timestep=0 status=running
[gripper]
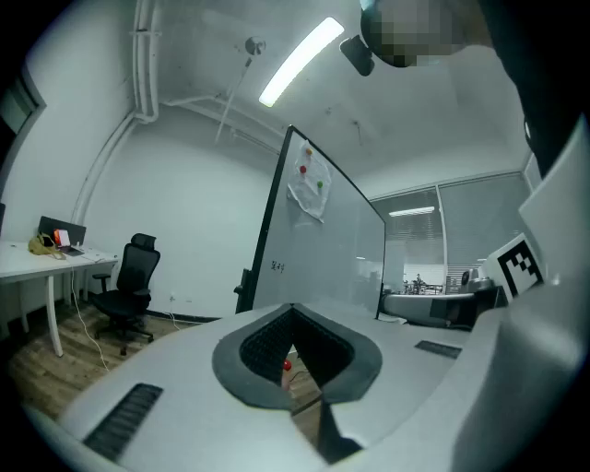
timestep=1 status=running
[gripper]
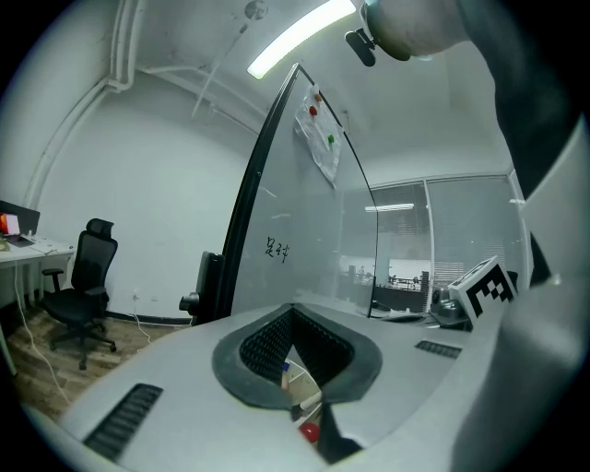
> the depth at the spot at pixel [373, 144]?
2.08 m
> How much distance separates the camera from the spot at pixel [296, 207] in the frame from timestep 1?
0.24 m
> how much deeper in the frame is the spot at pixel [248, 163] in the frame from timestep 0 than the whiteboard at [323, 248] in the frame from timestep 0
1.80 m
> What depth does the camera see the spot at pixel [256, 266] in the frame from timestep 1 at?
0.18 m
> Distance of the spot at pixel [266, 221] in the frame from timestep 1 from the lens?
0.19 m
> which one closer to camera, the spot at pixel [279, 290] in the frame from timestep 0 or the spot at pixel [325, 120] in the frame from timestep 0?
the spot at pixel [279, 290] in the frame from timestep 0
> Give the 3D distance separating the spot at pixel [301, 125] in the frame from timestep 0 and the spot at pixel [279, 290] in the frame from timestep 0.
2.97 m
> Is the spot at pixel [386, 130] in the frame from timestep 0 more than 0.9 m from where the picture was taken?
yes
